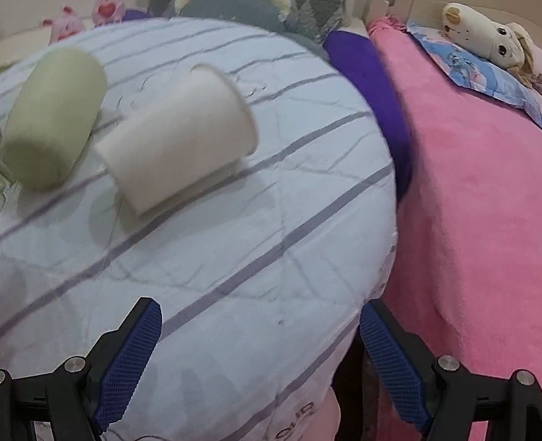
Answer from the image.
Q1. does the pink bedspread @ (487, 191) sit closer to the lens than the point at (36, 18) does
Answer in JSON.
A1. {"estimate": true}

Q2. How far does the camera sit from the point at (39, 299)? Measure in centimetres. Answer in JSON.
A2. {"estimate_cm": 13.8}

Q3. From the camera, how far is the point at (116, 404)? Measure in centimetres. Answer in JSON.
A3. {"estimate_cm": 6.7}

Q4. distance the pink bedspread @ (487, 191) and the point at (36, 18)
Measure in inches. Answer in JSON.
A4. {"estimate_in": 76.5}

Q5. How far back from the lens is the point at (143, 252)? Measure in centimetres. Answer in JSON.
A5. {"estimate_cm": 16.6}

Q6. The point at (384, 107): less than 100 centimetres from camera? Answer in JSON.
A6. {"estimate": true}

